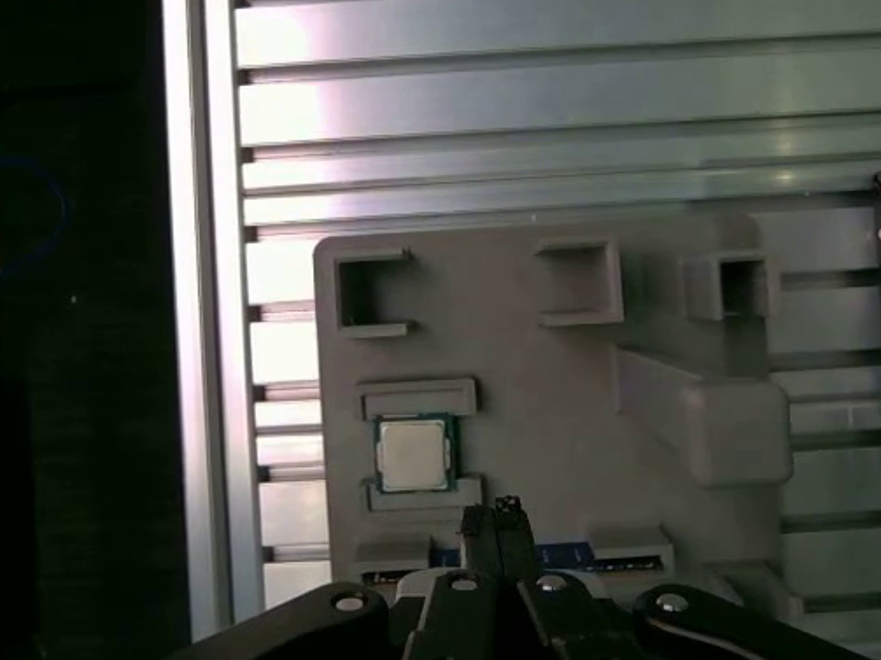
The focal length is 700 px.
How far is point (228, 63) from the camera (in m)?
0.349
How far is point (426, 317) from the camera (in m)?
0.338
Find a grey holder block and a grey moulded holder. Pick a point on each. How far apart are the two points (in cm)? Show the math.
Grey holder block: pixel (724, 428), depth ≈ 19.6 cm
Grey moulded holder: pixel (580, 275), depth ≈ 33.6 cm
Offset in the image plane ≈ 4.4 cm
Depth offset = 33.6 − 19.6 = 14.0 cm
Distance = √(offset in the image plane² + depth offset²) = √(4.4² + 14.0²) = 14.7 cm
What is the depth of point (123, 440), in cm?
120.0
